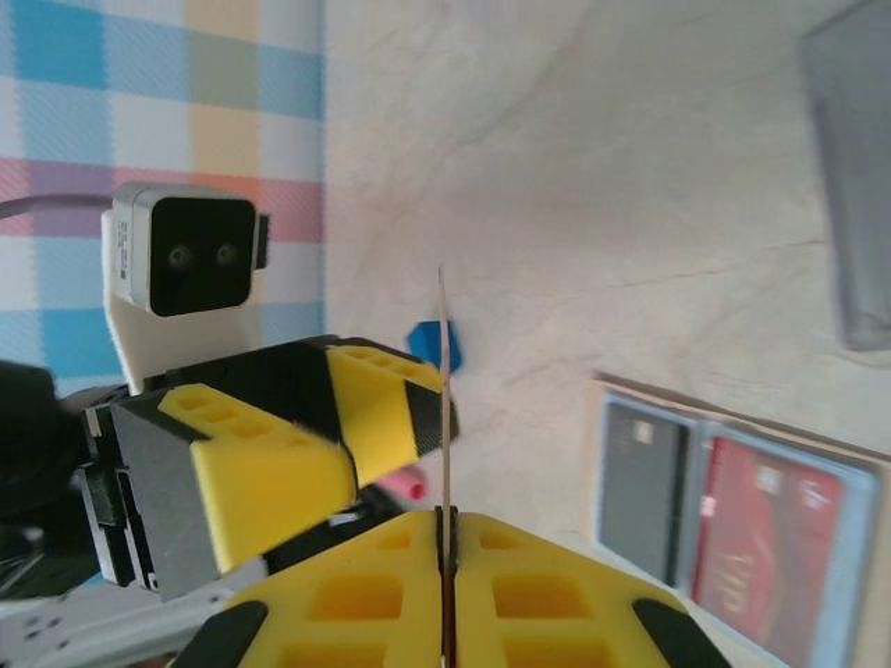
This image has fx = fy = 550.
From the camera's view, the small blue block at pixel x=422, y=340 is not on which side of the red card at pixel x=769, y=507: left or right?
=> right
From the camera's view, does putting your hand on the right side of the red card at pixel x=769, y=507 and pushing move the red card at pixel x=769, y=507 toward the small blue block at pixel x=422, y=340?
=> yes
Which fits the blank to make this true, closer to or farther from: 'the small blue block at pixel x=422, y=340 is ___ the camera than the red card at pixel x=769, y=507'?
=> farther from
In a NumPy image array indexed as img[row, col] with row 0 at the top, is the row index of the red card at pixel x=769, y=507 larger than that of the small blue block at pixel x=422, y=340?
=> yes
